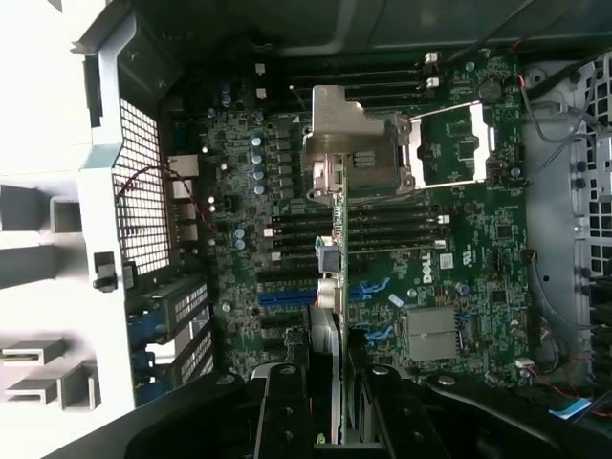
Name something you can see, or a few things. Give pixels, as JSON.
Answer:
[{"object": "graphics card", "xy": [330, 287]}]

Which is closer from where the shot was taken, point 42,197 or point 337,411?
point 337,411

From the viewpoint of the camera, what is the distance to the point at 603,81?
1.051ft

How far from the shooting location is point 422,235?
1.081 ft

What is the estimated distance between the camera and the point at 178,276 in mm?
296

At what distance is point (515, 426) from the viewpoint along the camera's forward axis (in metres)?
0.080

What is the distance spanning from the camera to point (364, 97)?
325mm

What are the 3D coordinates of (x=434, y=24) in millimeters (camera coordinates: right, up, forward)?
(100, 162, 287)

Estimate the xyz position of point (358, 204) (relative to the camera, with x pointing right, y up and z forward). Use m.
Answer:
(0.046, 0.026, 0.329)

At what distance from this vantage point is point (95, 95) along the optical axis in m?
0.193

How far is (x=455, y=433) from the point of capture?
3.74 inches

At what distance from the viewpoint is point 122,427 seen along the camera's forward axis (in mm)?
78

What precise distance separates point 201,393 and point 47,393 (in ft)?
1.057

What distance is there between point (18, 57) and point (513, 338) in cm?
52.0

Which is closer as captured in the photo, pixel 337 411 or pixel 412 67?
pixel 337 411

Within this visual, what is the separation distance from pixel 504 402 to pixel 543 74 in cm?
36.3

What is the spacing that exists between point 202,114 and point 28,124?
0.551 feet

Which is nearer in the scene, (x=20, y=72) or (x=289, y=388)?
(x=289, y=388)
